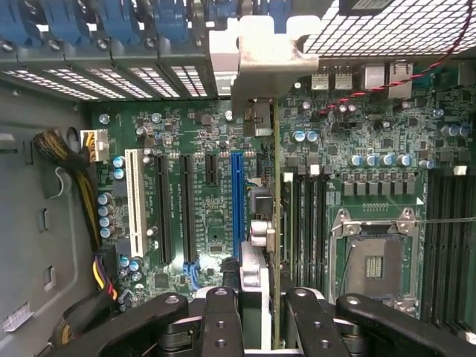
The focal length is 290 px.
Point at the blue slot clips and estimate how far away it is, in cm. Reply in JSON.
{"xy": [111, 22], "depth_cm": 11.1}
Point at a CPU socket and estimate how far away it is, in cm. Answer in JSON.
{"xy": [375, 260], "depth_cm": 25.0}
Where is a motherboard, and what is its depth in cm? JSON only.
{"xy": [208, 134], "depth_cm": 23.7}
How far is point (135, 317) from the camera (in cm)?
9.1
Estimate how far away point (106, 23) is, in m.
0.111
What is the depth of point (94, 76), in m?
0.152
